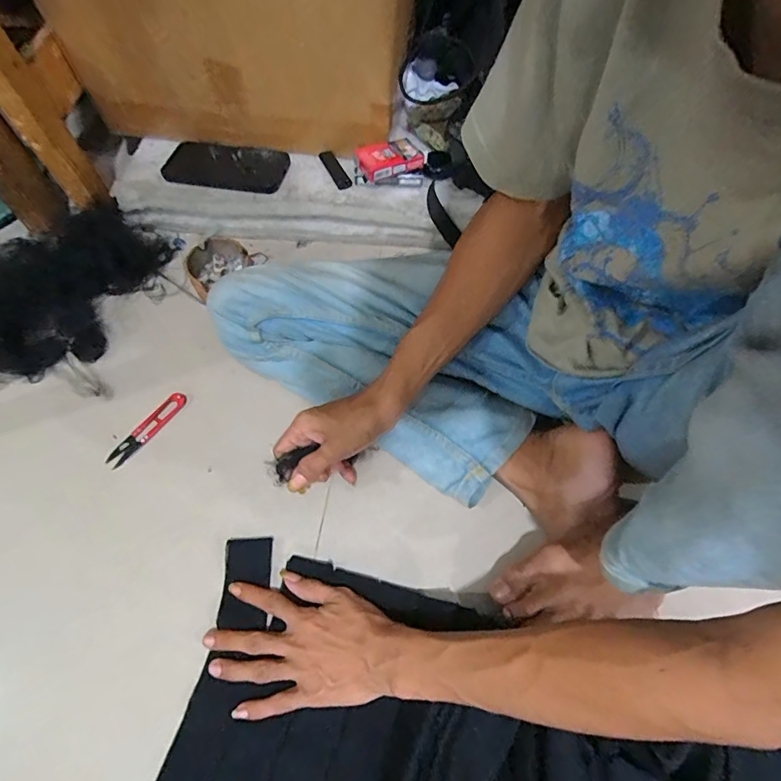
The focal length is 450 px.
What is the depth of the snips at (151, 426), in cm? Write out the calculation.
Endpoints: (110, 464), (184, 394)
Physical size ~ 12.0 cm
Size in the image = sqrt((184 - 110)**2 + (464 - 394)**2) = 102 px
Depth = focal length * physical size / size in the image = 450 * 12.0 / 102 = 52.9 cm
